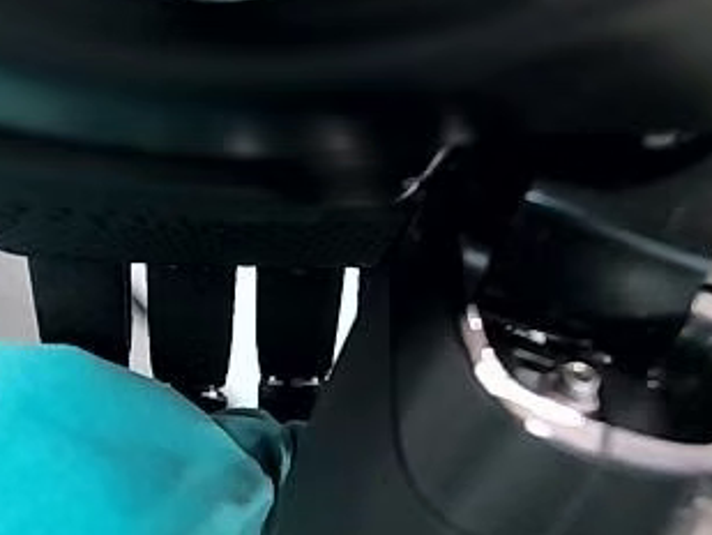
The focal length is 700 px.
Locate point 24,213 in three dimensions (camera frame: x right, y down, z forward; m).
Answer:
(-0.032, -0.005, 0.066)

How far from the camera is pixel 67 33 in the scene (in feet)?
0.159

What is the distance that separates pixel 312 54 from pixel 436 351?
24 millimetres

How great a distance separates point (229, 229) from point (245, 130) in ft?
0.047

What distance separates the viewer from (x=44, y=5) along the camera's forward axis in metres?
0.047

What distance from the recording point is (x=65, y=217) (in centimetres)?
6.7

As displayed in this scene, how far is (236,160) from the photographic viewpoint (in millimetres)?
59

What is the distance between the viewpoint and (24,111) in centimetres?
5.3

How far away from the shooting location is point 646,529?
5.8 cm

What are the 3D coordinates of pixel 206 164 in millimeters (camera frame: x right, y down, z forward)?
(-13, -8, 60)

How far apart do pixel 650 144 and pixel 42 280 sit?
0.084 meters

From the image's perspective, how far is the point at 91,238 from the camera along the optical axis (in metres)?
0.075

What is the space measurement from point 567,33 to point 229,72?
0.023 metres

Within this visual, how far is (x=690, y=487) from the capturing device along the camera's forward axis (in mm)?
57

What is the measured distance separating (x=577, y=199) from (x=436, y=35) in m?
0.018

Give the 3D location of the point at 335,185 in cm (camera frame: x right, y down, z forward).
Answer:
(-0.2, -0.7, 6.2)

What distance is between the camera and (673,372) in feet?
0.210
